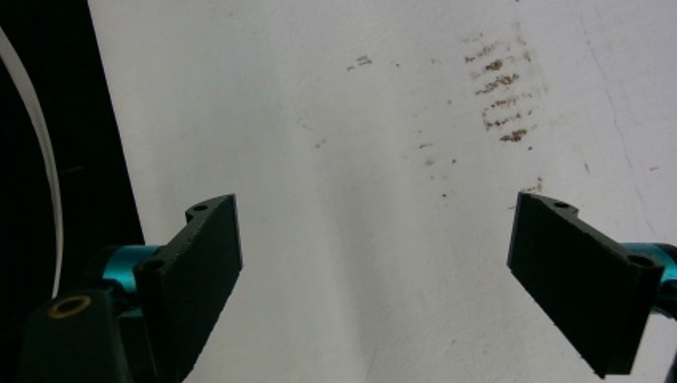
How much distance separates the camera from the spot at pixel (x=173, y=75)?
Approximately 220 mm.
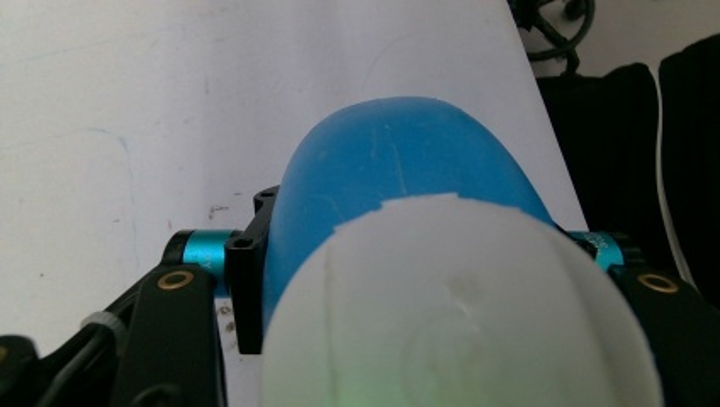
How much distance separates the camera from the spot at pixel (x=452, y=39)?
Approximately 275 mm.
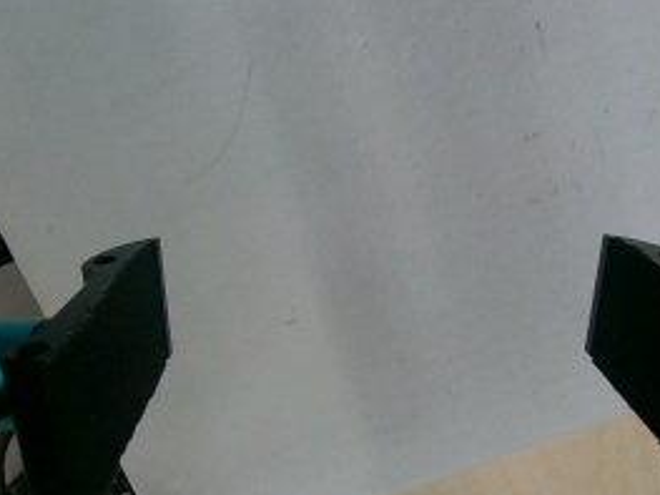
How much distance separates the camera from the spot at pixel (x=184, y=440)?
Approximately 252 mm.
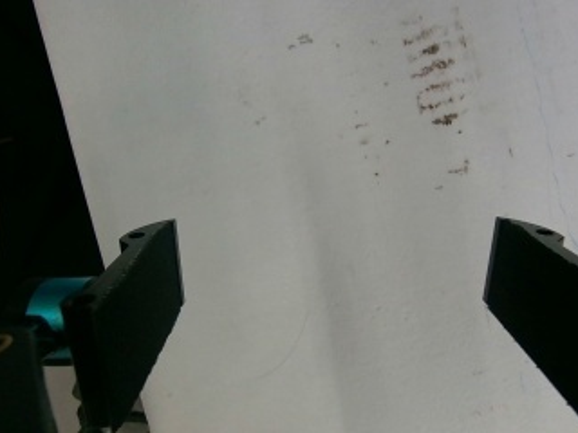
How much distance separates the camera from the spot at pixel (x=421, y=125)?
Approximately 251 mm.
